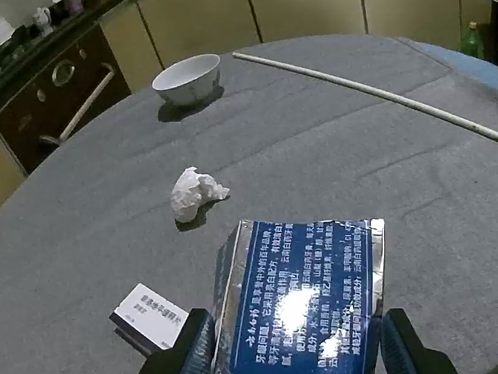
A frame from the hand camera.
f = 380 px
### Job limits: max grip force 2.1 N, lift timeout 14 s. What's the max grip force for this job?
2.1 N

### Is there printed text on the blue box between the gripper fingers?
Yes, the blue box has white printed text on it.

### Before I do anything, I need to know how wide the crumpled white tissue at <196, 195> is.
38 millimeters.

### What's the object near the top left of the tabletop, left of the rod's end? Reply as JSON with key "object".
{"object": "white bowl"}

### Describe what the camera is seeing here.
A gripper is at a blue and silver box with Chinese text on a grey-covered table, with a small white box, a crumpled tissue, a bowl and a long pale rod also on it.

